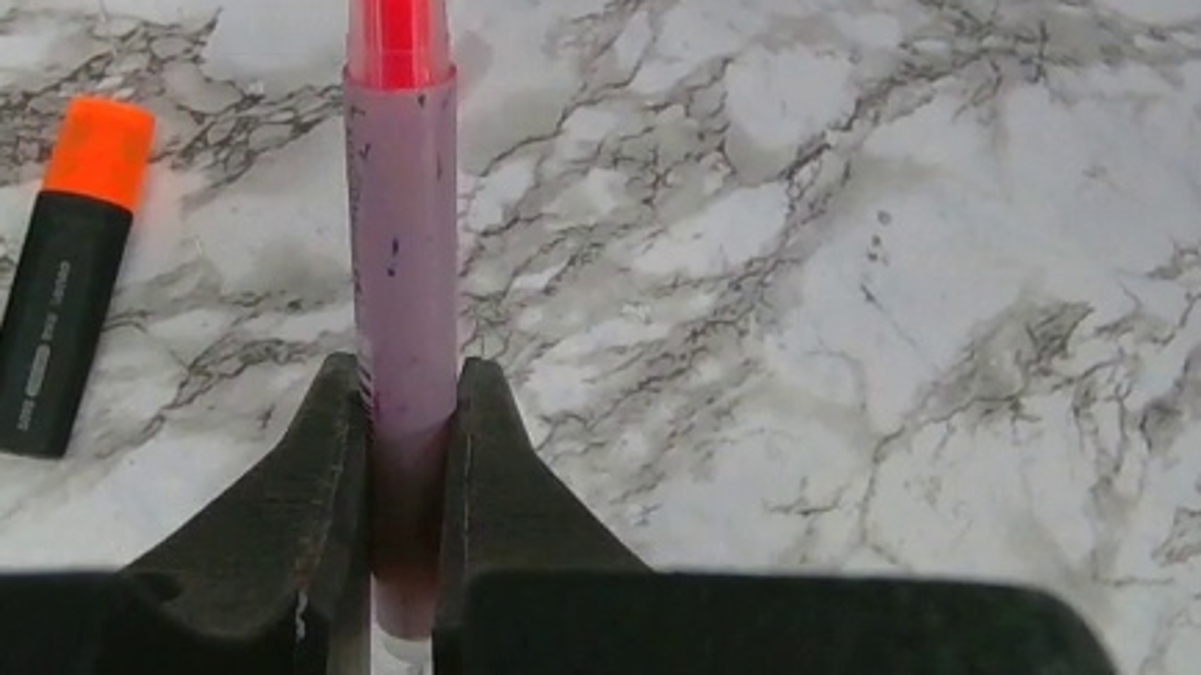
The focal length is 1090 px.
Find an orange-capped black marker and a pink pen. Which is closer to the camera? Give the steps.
Orange-capped black marker: at (92, 189), depth ≈ 31.2 cm
Pink pen: at (399, 81), depth ≈ 10.0 cm
Comparison: 10.0 < 31.2
Closer to the camera: pink pen
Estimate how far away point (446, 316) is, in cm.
11.4
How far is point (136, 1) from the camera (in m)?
0.357
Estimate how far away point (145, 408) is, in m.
0.312
